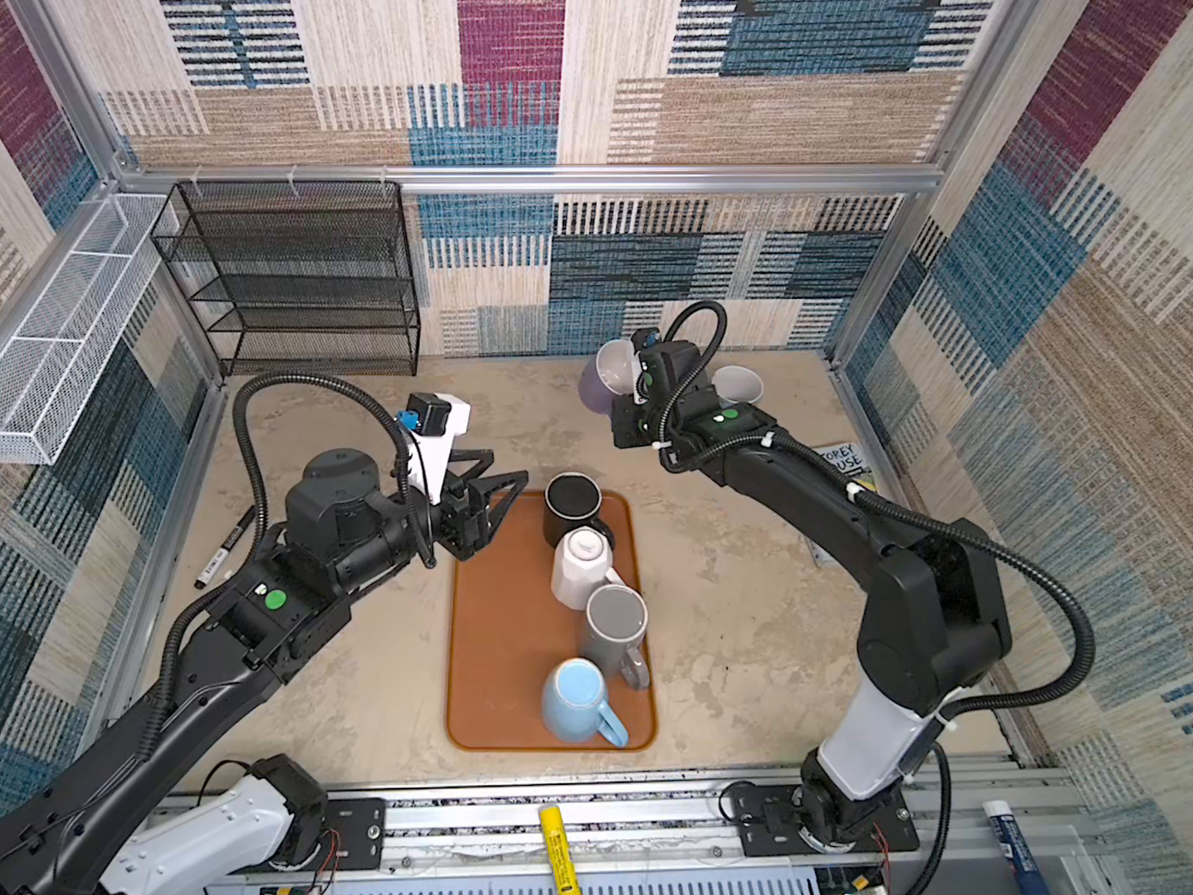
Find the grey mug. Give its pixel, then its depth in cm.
(617, 616), 79.3 cm
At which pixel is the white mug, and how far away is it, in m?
(583, 556), 0.848 m
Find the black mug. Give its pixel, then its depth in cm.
(572, 498), 92.2 cm
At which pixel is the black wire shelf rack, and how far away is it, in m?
(258, 263), 1.106 m
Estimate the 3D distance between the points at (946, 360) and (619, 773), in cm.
76.5
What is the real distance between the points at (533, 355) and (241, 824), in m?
0.893
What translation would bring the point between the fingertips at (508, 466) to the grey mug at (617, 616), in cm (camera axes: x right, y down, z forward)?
13.3, 19.1, 13.9
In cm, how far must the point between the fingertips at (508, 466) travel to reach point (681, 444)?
17.9
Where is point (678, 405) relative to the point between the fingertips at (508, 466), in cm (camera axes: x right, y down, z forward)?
17.9, -6.2, 3.6
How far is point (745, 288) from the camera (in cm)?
116.8
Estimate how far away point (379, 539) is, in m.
0.548
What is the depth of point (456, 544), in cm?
57.9
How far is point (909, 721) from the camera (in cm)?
52.5
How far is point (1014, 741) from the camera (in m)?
0.857
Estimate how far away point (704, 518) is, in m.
1.014
